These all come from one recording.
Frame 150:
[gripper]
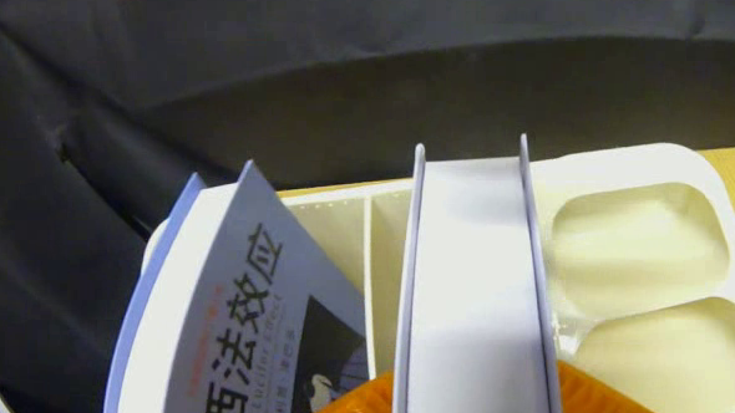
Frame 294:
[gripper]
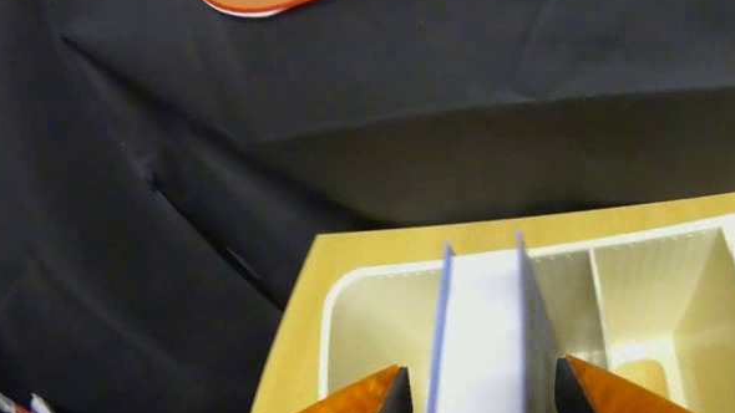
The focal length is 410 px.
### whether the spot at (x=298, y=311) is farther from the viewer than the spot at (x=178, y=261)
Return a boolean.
False

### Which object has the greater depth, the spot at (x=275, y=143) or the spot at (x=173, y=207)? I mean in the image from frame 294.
The spot at (x=173, y=207)

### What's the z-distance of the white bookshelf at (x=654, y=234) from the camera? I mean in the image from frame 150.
5.5 inches

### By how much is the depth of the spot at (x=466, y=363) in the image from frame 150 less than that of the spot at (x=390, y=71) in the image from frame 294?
9.7 inches

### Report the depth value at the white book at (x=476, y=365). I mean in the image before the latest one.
3.7 inches

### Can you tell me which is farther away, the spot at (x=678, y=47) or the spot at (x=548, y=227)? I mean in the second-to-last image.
The spot at (x=678, y=47)

